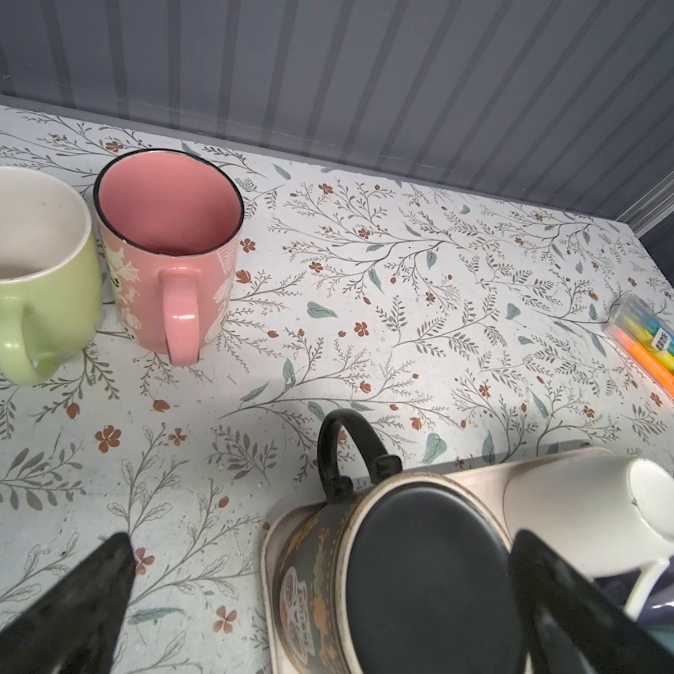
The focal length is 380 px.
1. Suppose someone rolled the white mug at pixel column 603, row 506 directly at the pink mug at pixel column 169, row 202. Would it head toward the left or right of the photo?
left
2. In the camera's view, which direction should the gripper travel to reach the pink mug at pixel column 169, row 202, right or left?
left
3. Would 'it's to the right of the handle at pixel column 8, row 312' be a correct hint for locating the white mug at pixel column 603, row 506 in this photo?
yes
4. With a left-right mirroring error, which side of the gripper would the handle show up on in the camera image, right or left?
right
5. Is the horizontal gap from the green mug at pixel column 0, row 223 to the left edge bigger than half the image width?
no
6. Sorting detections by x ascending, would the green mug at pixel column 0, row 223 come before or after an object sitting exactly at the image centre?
before
